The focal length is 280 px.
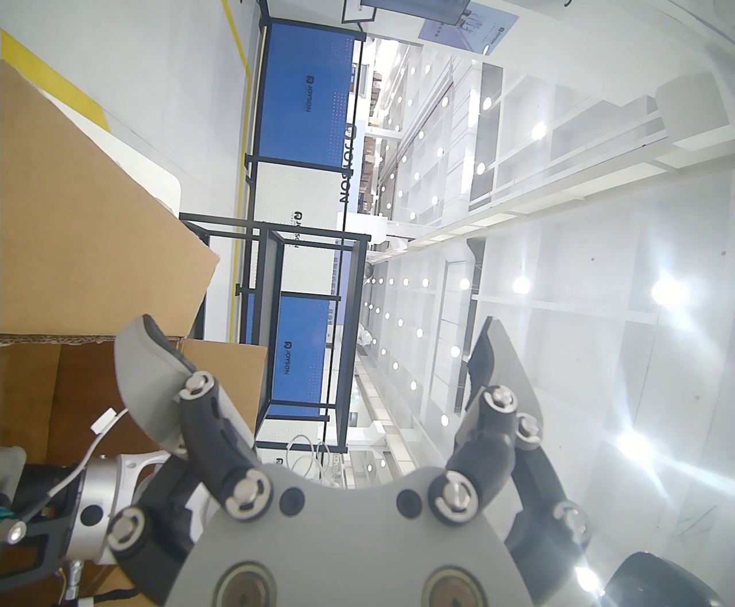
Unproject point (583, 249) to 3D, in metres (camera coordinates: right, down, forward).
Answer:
(3.250, -0.828, 3.708)

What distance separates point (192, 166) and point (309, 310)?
5.696 ft

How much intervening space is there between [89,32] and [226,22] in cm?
154.6

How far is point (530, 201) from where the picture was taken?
3787mm

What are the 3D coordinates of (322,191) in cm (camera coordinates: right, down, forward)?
(-31.8, -129.7, 302.0)

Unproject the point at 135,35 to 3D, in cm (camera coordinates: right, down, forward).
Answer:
(-95.6, -121.0, 107.6)

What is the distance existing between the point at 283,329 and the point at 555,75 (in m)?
4.026

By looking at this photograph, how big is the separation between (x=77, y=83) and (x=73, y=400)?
4.038 feet

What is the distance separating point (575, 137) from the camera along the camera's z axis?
10.950 ft

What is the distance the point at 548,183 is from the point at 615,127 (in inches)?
36.11

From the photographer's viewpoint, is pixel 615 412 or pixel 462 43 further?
pixel 615 412

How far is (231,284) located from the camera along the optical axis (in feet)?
9.663

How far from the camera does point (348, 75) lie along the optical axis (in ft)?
9.212

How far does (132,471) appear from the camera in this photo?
22.2 cm

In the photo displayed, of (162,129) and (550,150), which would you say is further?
(550,150)

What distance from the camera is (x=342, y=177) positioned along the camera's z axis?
3014 mm

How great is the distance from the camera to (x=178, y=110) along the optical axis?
5.051 ft

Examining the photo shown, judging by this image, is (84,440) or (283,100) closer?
(84,440)

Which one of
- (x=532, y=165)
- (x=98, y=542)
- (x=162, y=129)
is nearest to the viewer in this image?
(x=98, y=542)

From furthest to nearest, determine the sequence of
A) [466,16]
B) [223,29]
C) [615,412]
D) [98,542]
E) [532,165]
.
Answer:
1. [532,165]
2. [615,412]
3. [466,16]
4. [223,29]
5. [98,542]

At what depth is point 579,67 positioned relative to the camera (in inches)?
98.55

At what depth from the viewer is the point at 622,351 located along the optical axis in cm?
323.2

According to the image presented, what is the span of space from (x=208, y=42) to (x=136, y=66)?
897 mm
